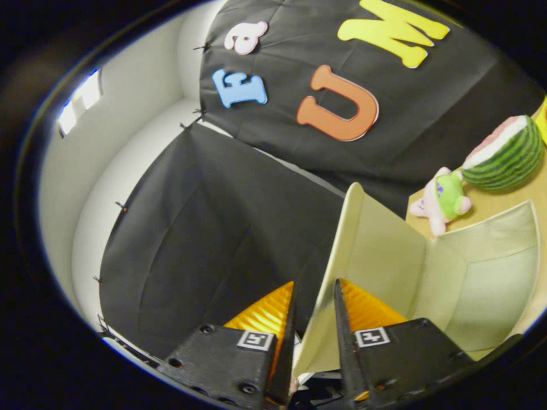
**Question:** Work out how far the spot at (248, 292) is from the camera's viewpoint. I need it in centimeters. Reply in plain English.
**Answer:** The picture puts the spot at (248, 292) at a depth of 85.2 cm.

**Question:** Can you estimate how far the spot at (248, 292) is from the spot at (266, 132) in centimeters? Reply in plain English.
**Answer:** The spot at (266, 132) and the spot at (248, 292) are 95.7 cm apart.

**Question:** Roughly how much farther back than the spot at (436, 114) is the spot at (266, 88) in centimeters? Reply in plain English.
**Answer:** The extra depth of the spot at (266, 88) over the spot at (436, 114) is 32.5 cm.

